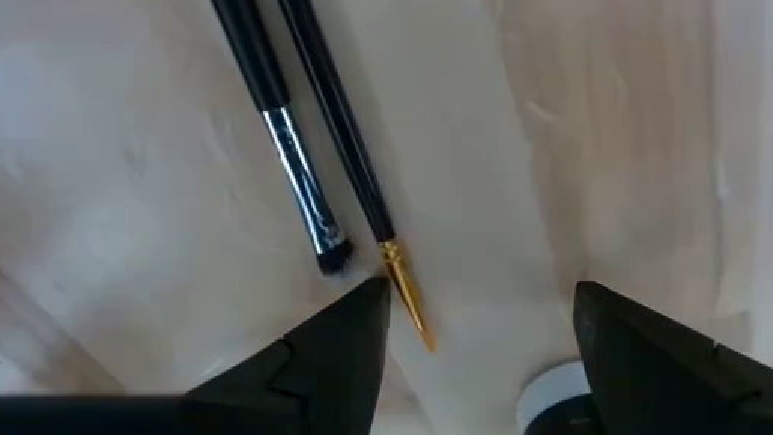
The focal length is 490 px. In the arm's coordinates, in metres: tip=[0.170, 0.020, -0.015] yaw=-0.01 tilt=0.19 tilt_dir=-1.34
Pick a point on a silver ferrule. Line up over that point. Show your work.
Silver ferrule: at (295, 169)
Spot straight below the gripper: (484, 292)
Gap right in the picture ≈ -0.037 m
Gap up in the picture ≈ 0.033 m
Picture right, in the arm's axes = (cos(yaw), sin(yaw)) = (cos(-0.01), sin(-0.01)) = (1.000, -0.010)
Picture up, in the arm's axes = (-sin(yaw), cos(yaw)) = (0.010, 1.000)
Move = gap right · picture right + gap up · picture up = -0.037 · (1.000, -0.010) + 0.033 · (0.010, 1.000) = (-0.037, 0.033) m
Goal = tip + move = (0.170, 0.020) + (-0.037, 0.033) = (0.133, 0.053) m
Length of the move = √((-0.037)² + 0.033²) = 0.050 m
Already lined up (within 0.02 m)? 0.050 ≥ 0.02, so no
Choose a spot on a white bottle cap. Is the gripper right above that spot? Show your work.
White bottle cap: at (560, 393)
Spot straight below the gripper: (484, 292)
Gap right in the picture ≈ 0.020 m
Gap up in the picture ≈ -0.028 m
Picture right, in the arm's axes = (cos(yaw), sin(yaw)) = (cos(-0.01), sin(-0.01)) = (1.000, -0.010)
Picture up, in the arm's axes = (-sin(yaw), cos(yaw)) = (0.010, 1.000)
Move = gap right · picture right + gap up · picture up = 0.020 · (1.000, -0.010) + (-0.028) · (0.010, 1.000) = (0.020, -0.028) m
Goal = tip + move = (0.170, 0.020) + (0.020, -0.028) = (0.190, -0.008) m
Length of the move = √(0.020² + (-0.028)²) = 0.034 m
Lined up (within 0.02 m)? 0.034 ≥ 0.02, so no
